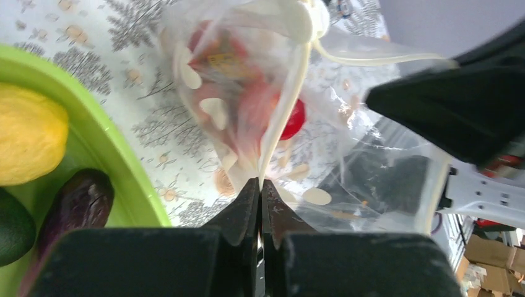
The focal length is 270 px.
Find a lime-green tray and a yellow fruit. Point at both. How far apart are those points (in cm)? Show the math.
Lime-green tray: pixel (99, 150), depth ≈ 22.6 cm
Yellow fruit: pixel (33, 117), depth ≈ 18.0 cm
Gap in the image plane ≈ 2.8 cm
Depth gap = 22.6 − 18.0 = 4.6 cm
Total distance = √(gap in the image plane² + depth gap²) = √(2.8² + 4.6²) = 5.4 cm
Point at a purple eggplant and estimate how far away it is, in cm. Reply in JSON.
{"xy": [82, 202], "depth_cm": 21.2}
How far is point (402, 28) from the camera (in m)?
0.59
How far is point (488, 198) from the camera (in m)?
0.35
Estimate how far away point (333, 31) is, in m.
0.47
